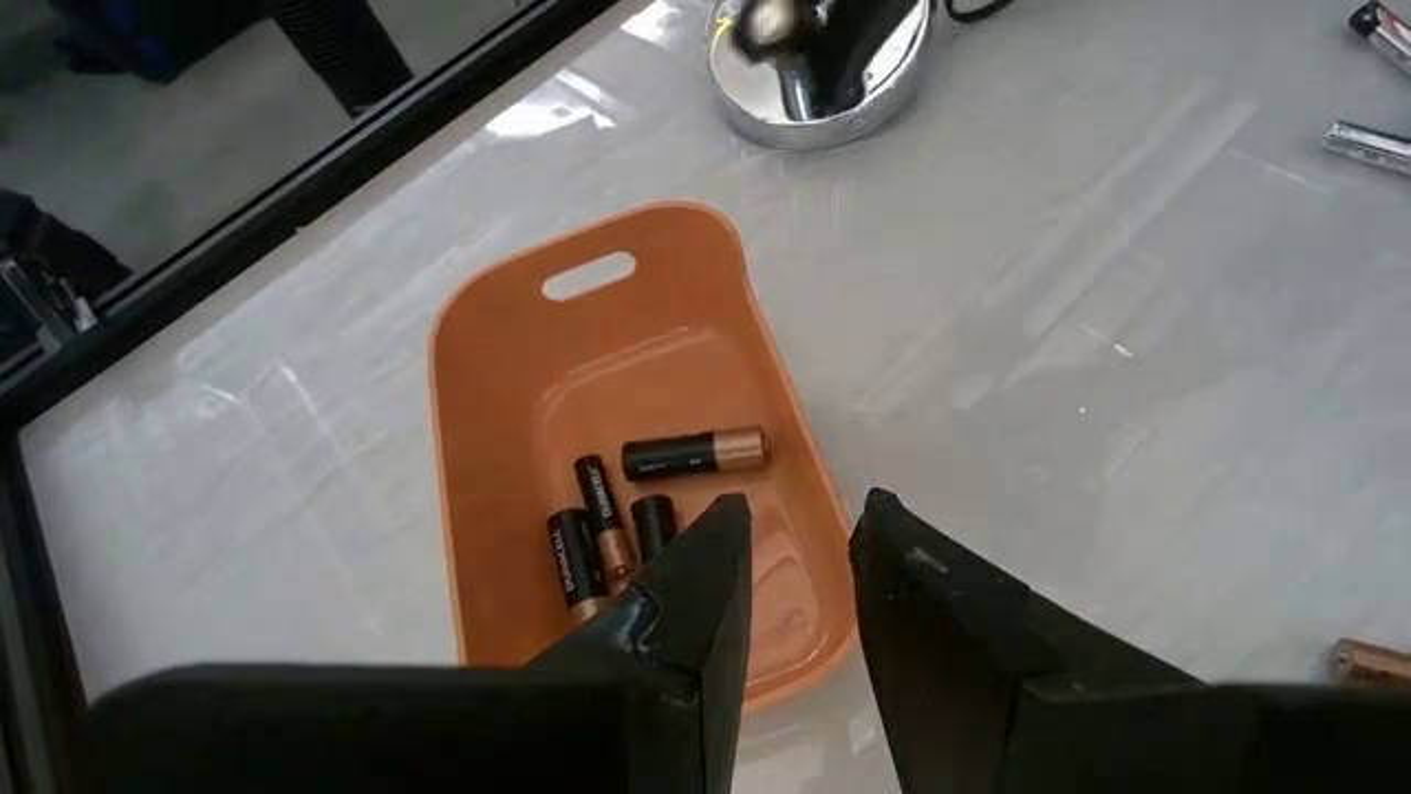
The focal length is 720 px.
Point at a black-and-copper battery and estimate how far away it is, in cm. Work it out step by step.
Location: (717, 451)
Edge pixels: (622, 461), (769, 446)
Size in the image = sqrt((769 - 622)^2 + (461 - 446)^2) = 148 px
Actual size ≈ 4.9 cm
Distance = focal length * actual size / size in the image = 720 * 4.9 / 148 = 23.8 cm
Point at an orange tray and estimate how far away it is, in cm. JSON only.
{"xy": [640, 360], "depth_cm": 27.2}
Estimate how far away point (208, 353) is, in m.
0.337
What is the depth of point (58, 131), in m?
2.270
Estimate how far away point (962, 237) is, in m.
0.273
